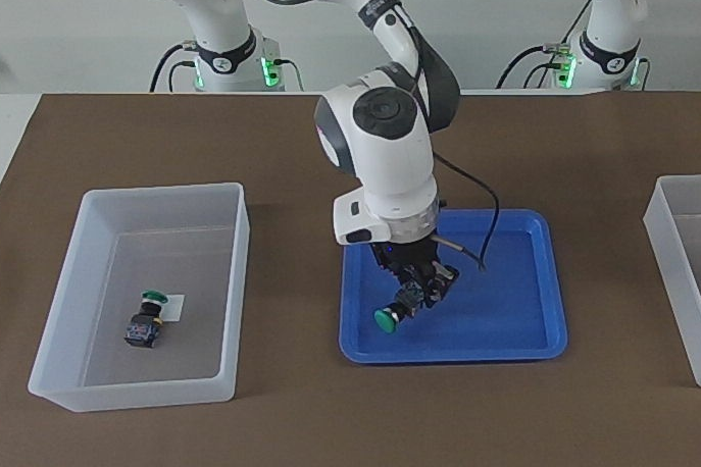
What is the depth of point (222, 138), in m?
1.171
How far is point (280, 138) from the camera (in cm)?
117.0
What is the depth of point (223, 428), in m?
0.855
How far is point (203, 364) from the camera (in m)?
0.903
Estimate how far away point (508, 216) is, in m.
1.052
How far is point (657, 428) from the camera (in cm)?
86.6
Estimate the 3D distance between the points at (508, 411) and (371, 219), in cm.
35.3
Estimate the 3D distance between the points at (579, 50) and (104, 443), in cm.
113.8
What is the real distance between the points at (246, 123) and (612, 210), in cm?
69.3
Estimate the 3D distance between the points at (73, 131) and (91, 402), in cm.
55.1
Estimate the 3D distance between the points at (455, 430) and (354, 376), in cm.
16.2
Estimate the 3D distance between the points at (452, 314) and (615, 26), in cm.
68.3
